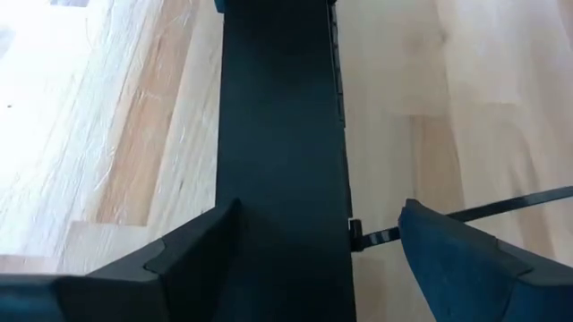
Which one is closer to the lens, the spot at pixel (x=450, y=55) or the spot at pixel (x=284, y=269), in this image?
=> the spot at pixel (x=284, y=269)
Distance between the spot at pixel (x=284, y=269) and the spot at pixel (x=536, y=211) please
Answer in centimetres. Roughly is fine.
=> 15 cm
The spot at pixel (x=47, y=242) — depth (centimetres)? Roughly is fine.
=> 16 cm
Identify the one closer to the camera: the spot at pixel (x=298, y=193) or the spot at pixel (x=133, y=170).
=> the spot at pixel (x=298, y=193)
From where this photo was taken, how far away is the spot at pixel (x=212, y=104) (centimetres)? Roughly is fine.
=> 18 cm
